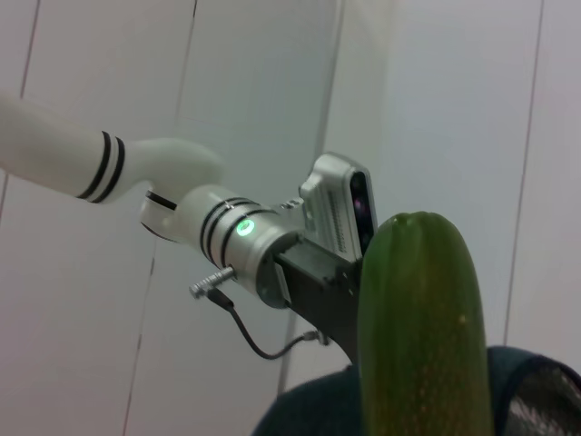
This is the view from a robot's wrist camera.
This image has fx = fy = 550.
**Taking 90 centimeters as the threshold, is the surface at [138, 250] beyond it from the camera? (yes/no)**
yes

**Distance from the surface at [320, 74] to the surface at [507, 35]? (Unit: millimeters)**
About 754 millimeters, straight-line.

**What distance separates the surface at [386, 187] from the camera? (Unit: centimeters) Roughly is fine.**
95 centimeters from the camera.

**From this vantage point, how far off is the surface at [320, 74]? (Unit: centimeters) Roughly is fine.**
Roughly 141 centimeters from the viewpoint.

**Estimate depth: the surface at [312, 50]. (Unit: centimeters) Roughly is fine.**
141 centimeters from the camera.

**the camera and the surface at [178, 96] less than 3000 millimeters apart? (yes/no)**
yes

